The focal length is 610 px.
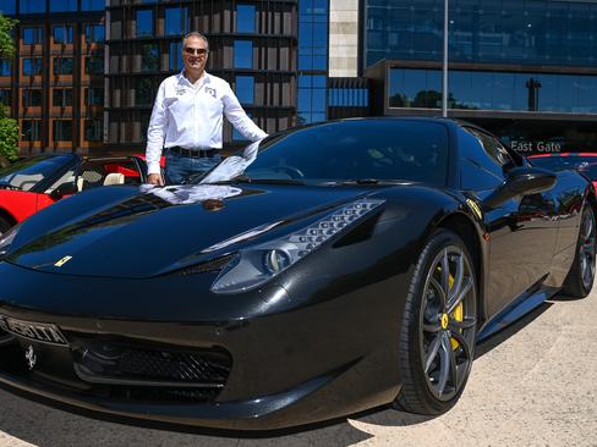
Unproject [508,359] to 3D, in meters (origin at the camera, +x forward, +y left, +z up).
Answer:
(3.10, -1.05, -0.69)

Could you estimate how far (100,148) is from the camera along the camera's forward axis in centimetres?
4771

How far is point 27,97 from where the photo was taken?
50.1m

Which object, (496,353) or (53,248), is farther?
(496,353)

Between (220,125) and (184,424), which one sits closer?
(184,424)

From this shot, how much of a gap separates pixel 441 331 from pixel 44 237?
160 centimetres

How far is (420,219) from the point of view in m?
2.20

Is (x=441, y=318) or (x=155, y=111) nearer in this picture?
(x=441, y=318)

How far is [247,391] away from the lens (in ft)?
5.57

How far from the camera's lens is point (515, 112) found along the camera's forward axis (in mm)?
44039

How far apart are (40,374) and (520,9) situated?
51.6 meters

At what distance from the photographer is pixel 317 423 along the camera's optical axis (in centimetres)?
183

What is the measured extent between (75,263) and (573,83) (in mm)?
49012

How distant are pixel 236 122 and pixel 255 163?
161 centimetres

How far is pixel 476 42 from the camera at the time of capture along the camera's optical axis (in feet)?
151

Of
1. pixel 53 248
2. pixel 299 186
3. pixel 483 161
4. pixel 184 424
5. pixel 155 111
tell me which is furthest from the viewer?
pixel 155 111

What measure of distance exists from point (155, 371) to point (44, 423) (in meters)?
0.78

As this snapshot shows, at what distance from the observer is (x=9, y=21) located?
33.0 m

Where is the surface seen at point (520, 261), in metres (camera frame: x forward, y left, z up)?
(3.15, -1.13, -0.20)

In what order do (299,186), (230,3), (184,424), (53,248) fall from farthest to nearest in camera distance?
(230,3) → (299,186) → (53,248) → (184,424)

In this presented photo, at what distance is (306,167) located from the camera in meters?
3.01

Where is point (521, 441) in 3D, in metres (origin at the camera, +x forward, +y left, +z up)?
(2.16, -0.78, -0.76)

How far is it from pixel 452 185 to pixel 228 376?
1.47 meters
